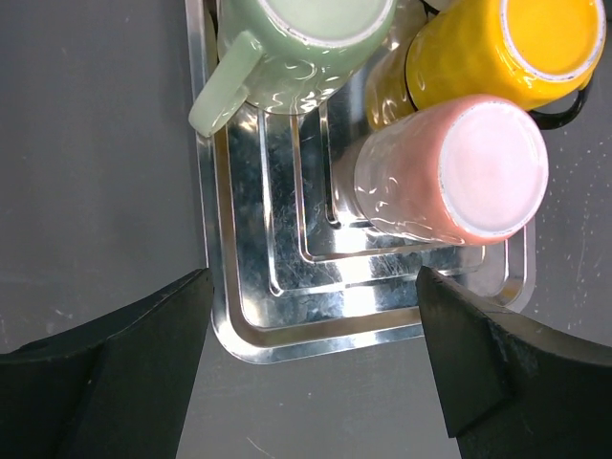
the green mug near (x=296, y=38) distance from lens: 16.3 centimetres
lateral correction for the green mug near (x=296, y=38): 0.8 centimetres left
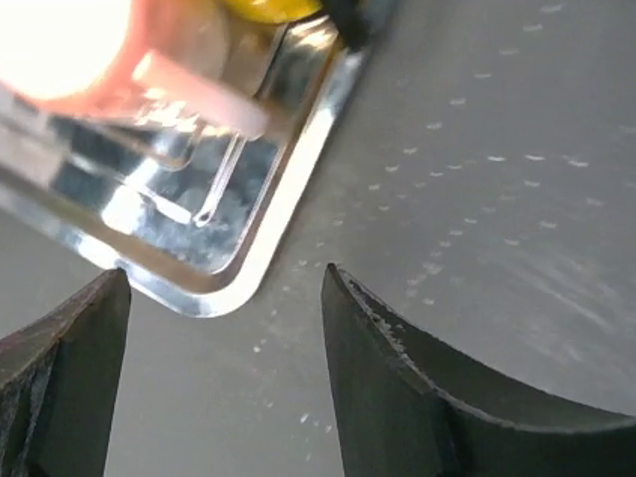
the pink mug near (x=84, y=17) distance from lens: 22.6 centimetres
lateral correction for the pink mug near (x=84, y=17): 5.6 centimetres left
